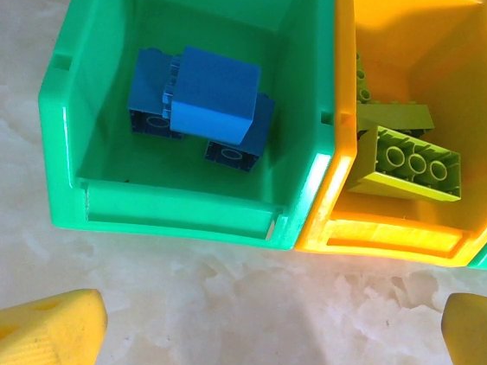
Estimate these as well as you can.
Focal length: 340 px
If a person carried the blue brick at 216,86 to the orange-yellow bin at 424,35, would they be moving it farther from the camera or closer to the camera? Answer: Farther
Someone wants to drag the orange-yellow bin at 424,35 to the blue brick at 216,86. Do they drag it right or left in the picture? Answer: Left
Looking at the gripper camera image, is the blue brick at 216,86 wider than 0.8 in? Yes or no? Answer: Yes
